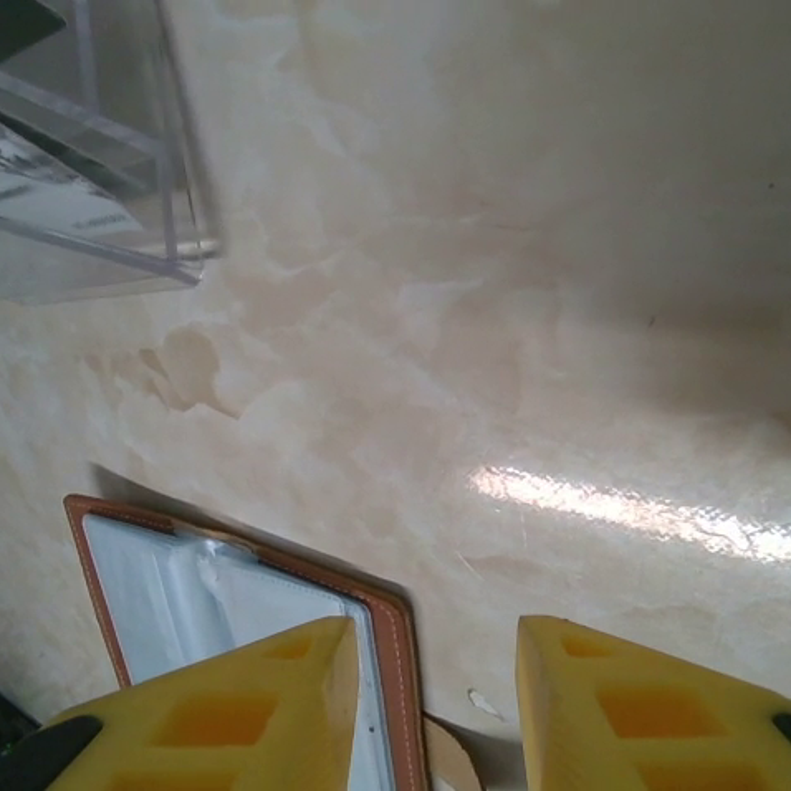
### Sideways and up-down adjustment to point the claw at the tray at (153, 162)? Roughly is fine.
Left: 71 millimeters / up: 56 millimeters.

### Is the fingertip distance to the wallet at (219, 593) shorter than 250 millimeters?
Yes.

### The tray at (153, 162) — depth? Roughly is fine.
162 millimeters.

